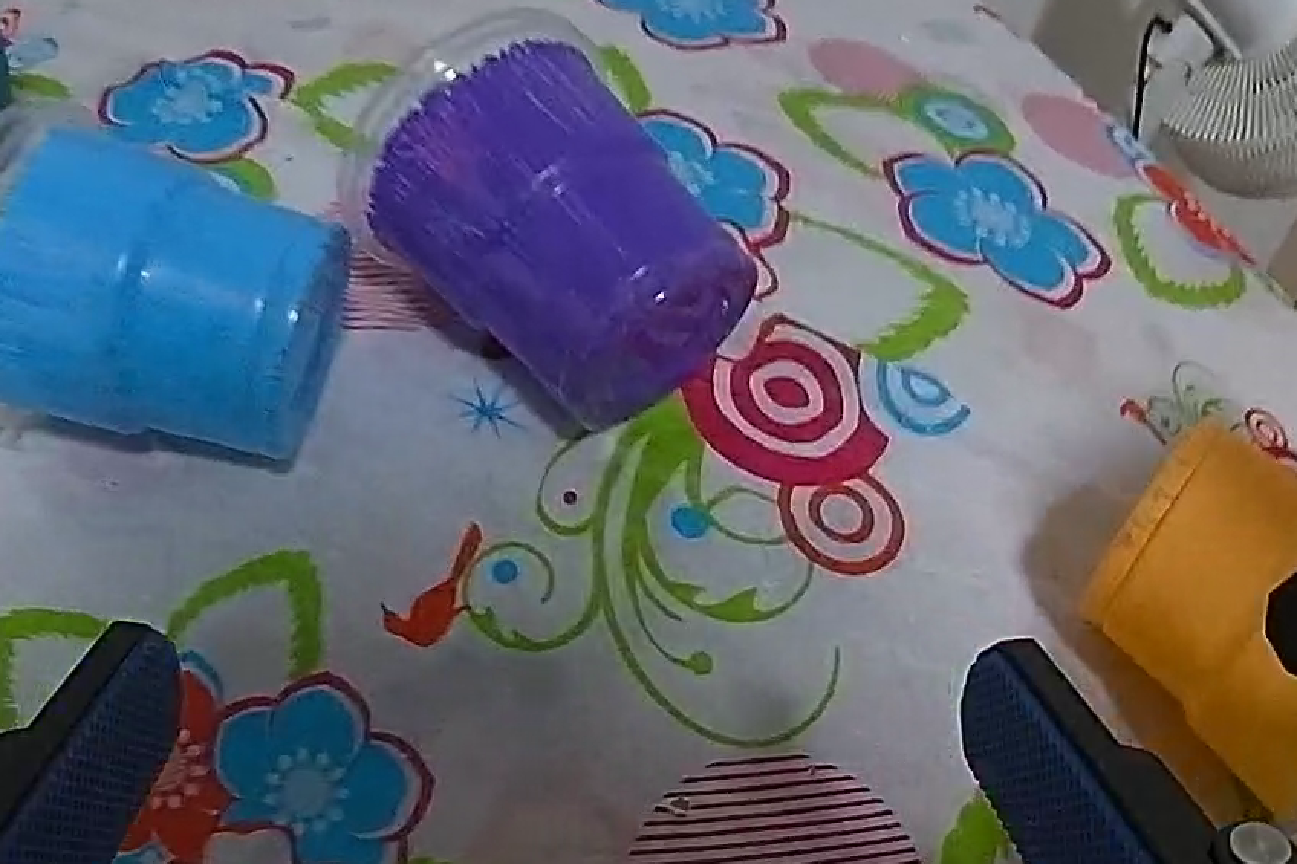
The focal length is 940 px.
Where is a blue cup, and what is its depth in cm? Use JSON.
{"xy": [101, 285], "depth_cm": 16.9}
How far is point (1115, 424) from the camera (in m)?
0.234
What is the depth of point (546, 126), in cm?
20.1
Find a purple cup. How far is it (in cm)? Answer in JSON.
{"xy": [500, 168], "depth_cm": 19.8}
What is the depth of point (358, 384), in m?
0.228
